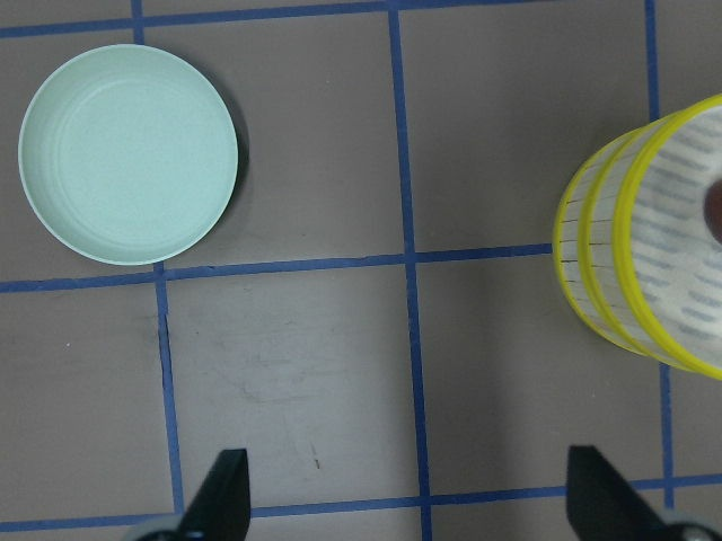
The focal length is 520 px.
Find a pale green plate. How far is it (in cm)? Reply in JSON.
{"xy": [129, 147], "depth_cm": 49.3}
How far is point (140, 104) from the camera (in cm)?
49.1
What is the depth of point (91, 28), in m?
0.491
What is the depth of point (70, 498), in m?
0.509
